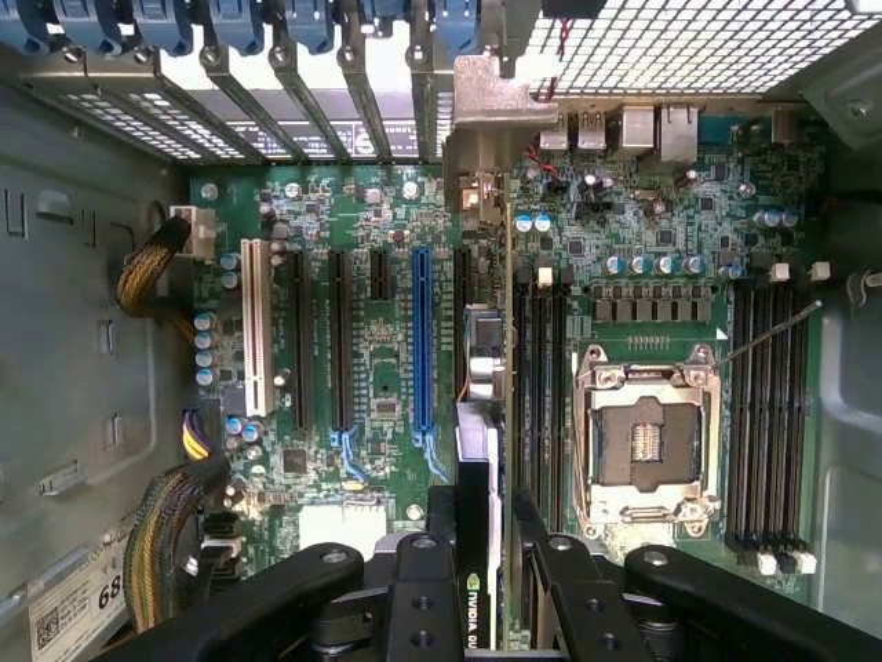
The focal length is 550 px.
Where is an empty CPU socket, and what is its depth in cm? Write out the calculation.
Location: (649, 440)
Endpoints: (646, 364), (646, 520)
Size in the image = 520 - 364 = 156 px
Real size ≈ 8.1 cm
Depth = focal length * real size / size in the image = 550 * 8.1 / 156 = 28.6 cm
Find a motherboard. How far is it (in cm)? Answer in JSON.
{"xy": [343, 207], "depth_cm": 26.9}
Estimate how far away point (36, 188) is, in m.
0.176
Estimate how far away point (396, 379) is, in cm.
27.6
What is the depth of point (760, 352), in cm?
27.4
